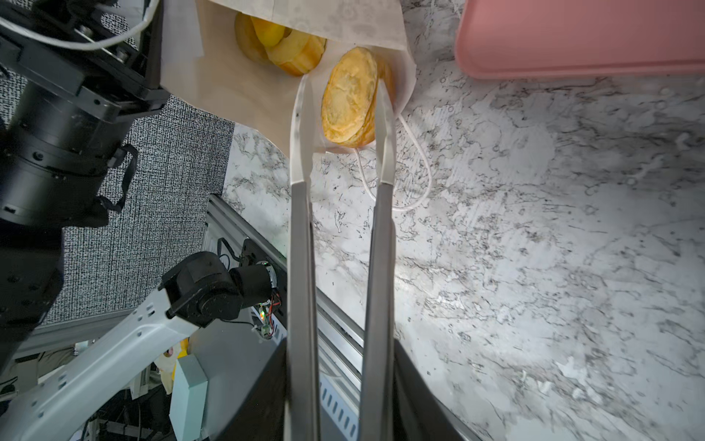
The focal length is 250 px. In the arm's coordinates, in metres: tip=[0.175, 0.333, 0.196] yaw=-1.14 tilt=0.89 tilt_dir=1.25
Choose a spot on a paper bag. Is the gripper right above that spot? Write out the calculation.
Paper bag: at (351, 20)
Spot straight below the gripper: (469, 283)
Gap right in the picture ~ -0.051 m
Gap up in the picture ~ 0.204 m
Picture right, in the arm's axes = (cos(yaw), sin(yaw)) = (cos(-1.14), sin(-1.14)) = (0.418, -0.909)
Picture up, in the arm's axes = (-sin(yaw), cos(yaw)) = (0.909, 0.418)
Move = gap right * picture right + gap up * picture up = -0.051 * (0.418, -0.909) + 0.204 * (0.909, 0.418) = (0.164, 0.132) m
Goal = tip + move = (0.175, 0.333) + (0.164, 0.132) = (0.339, 0.465) m
Distance to move = sqrt(0.164**2 + 0.132**2) = 0.211 m
Lined up (within 0.02 m)? 0.211 >= 0.02, so no
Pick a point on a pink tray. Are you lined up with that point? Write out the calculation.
Pink tray: at (520, 39)
Spot straight below the gripper: (469, 283)
Gap right in the picture ~ 0.051 m
Gap up in the picture ~ 0.195 m
Picture right, in the arm's axes = (cos(yaw), sin(yaw)) = (cos(-1.14), sin(-1.14)) = (0.418, -0.909)
Picture up, in the arm's axes = (-sin(yaw), cos(yaw)) = (0.909, 0.418)
Move = gap right * picture right + gap up * picture up = 0.051 * (0.418, -0.909) + 0.195 * (0.909, 0.418) = (0.199, 0.035) m
Goal = tip + move = (0.175, 0.333) + (0.199, 0.035) = (0.374, 0.368) m
Distance to move = sqrt(0.199**2 + 0.035**2) = 0.202 m
Lined up (within 0.02 m)? 0.202 >= 0.02, so no
